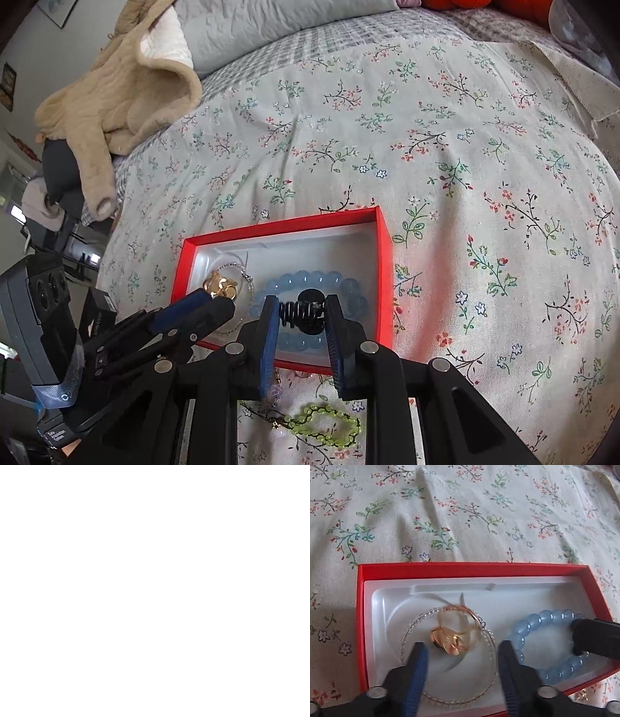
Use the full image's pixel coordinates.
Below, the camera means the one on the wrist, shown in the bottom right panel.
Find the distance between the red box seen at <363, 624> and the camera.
Close to 11.3 centimeters.
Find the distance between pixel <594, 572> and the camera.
Close to 27.7 centimeters.
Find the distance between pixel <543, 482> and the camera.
Close to 36.7 centimeters.
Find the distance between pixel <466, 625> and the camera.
Close to 14.2 centimeters.
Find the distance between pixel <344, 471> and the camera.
Close to 24.7 centimeters.
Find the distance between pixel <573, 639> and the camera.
Close to 14.1 centimeters.
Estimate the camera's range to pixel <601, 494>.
41.5 centimeters or so.
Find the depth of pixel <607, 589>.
26.8 centimeters, roughly.
